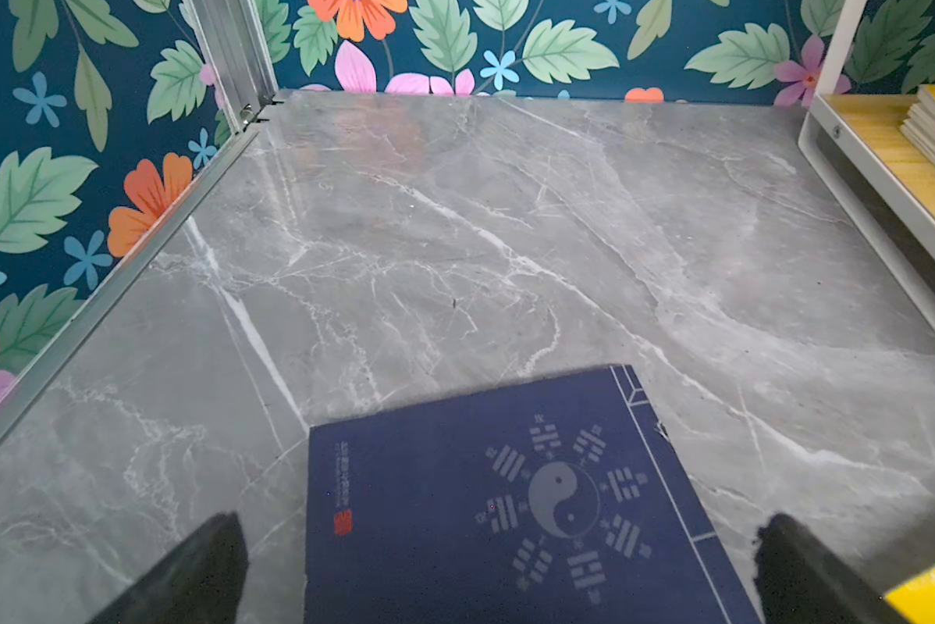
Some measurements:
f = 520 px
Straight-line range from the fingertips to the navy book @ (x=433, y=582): 80 millimetres.
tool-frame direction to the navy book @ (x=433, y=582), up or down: Down.
